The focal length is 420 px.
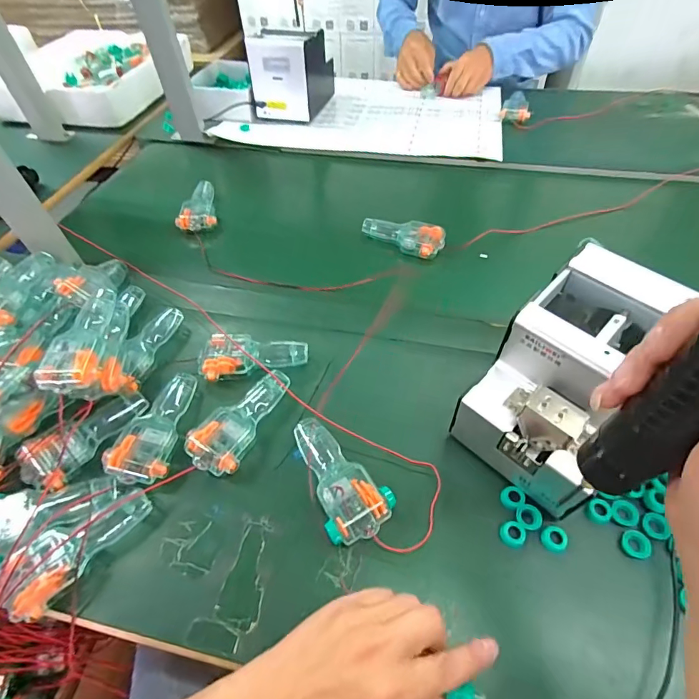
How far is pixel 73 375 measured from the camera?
0.406 m

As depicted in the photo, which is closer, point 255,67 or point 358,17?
point 255,67

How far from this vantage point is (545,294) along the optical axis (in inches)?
14.20

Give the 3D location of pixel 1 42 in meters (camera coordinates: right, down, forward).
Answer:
(-0.620, -0.547, 0.748)

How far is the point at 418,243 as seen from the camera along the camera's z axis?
24.50 inches

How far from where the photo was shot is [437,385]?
1.556 ft

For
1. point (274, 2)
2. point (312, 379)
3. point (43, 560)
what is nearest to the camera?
point (43, 560)

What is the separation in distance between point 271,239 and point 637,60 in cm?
158.1

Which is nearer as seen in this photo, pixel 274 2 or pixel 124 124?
pixel 124 124

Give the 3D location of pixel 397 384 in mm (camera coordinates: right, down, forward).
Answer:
(54, 40, 477)

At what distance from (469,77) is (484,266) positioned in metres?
0.595

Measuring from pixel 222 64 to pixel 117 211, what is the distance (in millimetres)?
444

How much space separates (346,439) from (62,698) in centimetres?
68.6

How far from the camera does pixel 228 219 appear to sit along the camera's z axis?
1031 mm

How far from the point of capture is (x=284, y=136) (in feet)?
2.900

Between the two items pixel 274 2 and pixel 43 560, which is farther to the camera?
pixel 274 2

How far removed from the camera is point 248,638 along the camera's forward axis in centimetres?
33.8

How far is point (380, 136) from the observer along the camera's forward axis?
0.854 metres

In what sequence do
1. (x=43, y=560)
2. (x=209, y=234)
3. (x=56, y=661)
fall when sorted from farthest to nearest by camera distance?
(x=56, y=661) → (x=209, y=234) → (x=43, y=560)

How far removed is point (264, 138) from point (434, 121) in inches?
14.32

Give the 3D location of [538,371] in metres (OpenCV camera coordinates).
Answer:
(0.171, 0.020, 0.380)

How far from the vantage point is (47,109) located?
0.834 metres

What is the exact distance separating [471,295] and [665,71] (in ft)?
5.351
